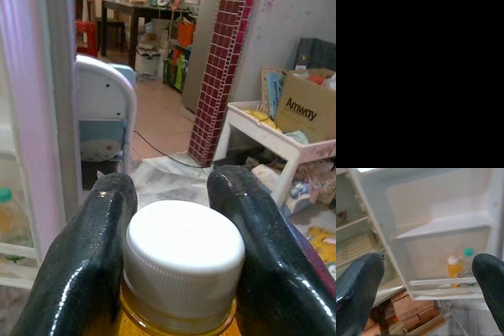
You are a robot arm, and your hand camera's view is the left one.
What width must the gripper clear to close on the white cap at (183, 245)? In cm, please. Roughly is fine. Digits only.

3

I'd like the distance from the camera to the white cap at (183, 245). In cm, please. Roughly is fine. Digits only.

6

